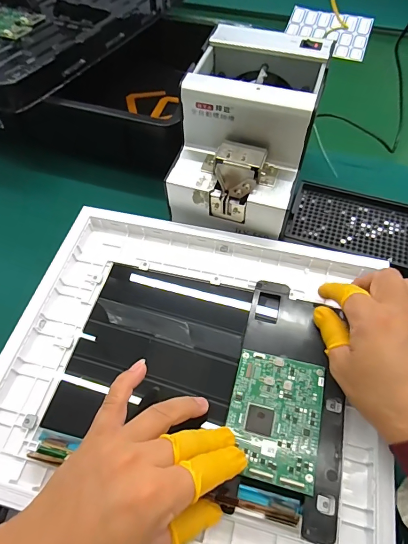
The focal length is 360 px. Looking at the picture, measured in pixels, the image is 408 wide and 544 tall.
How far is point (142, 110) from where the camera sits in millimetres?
548

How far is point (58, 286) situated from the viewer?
36.0cm

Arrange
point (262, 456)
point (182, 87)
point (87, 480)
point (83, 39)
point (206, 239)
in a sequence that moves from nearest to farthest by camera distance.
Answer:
1. point (87, 480)
2. point (262, 456)
3. point (182, 87)
4. point (206, 239)
5. point (83, 39)

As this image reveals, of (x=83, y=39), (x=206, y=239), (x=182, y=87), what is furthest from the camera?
(x=83, y=39)

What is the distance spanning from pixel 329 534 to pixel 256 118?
336 mm

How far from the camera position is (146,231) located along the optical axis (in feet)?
1.284

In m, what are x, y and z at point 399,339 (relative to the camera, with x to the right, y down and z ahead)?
(0.134, 0.047, 0.250)

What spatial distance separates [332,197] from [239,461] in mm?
312

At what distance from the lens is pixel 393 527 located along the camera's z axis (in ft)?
0.800

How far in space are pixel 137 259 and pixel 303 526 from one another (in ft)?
0.873

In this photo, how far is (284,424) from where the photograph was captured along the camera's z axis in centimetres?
28.2

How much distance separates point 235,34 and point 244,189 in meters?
0.168

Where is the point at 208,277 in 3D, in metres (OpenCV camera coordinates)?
(0.004, 0.006, 0.367)

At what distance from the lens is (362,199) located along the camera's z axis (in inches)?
16.94

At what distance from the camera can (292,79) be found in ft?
1.237

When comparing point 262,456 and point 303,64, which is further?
point 303,64

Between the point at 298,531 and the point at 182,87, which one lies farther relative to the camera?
the point at 182,87

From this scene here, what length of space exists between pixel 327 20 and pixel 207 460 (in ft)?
2.565

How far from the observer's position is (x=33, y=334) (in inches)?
13.23

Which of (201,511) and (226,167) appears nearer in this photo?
(201,511)

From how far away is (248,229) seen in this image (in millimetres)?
377

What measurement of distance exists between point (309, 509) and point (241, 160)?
0.944 ft

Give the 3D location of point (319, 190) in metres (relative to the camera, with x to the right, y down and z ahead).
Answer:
(0.138, -0.098, 0.437)
